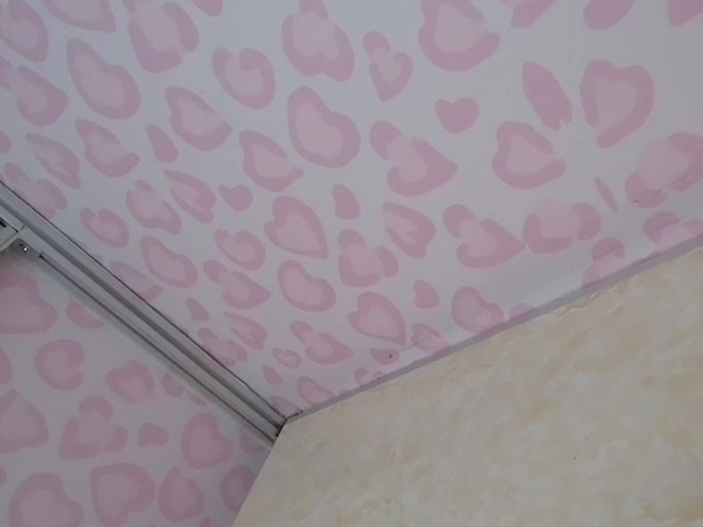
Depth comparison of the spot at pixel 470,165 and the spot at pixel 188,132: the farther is the spot at pixel 188,132.
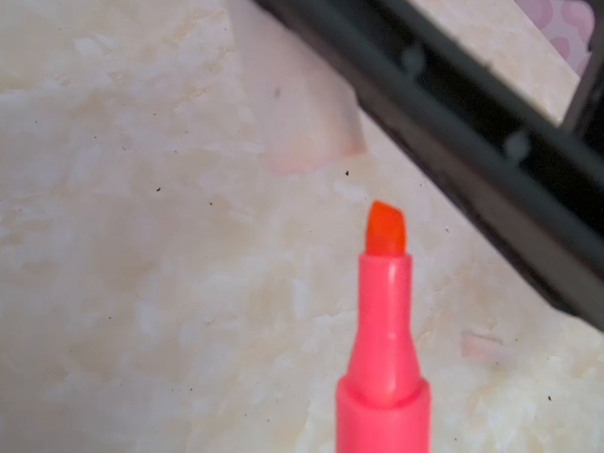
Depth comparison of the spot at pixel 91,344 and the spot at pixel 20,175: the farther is the spot at pixel 20,175.
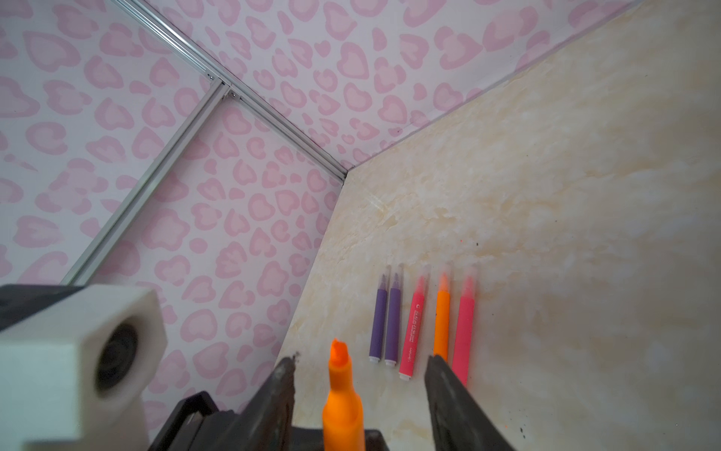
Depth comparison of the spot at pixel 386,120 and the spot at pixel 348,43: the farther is the spot at pixel 386,120.
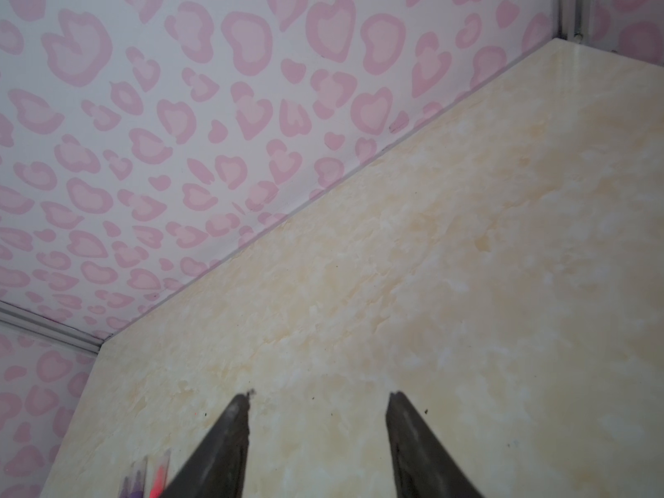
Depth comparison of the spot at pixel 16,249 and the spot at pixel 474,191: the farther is the spot at pixel 16,249.
